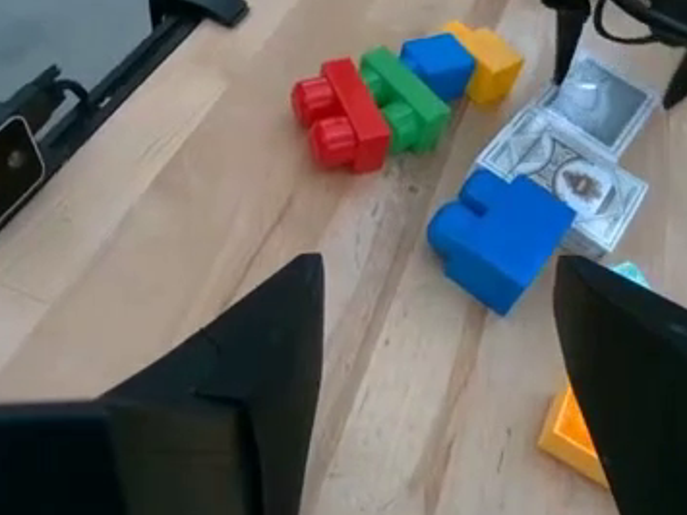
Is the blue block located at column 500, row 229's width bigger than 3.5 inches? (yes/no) no
